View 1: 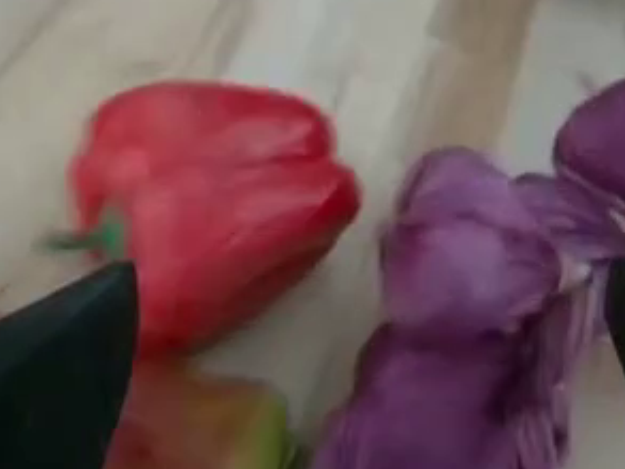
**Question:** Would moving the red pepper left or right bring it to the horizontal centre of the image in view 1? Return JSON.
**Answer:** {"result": "right"}

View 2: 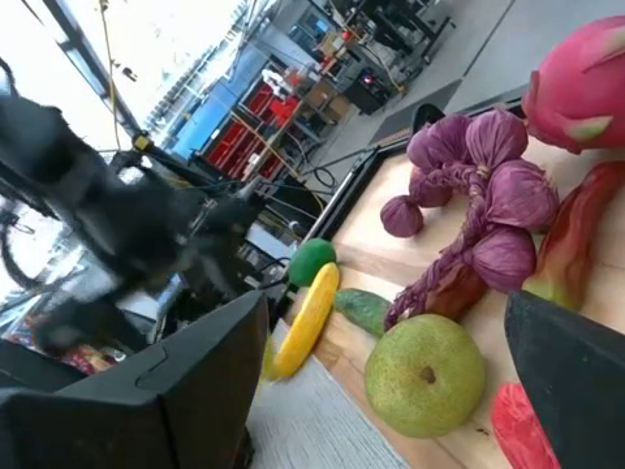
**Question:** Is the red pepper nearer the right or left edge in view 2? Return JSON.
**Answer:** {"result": "right"}

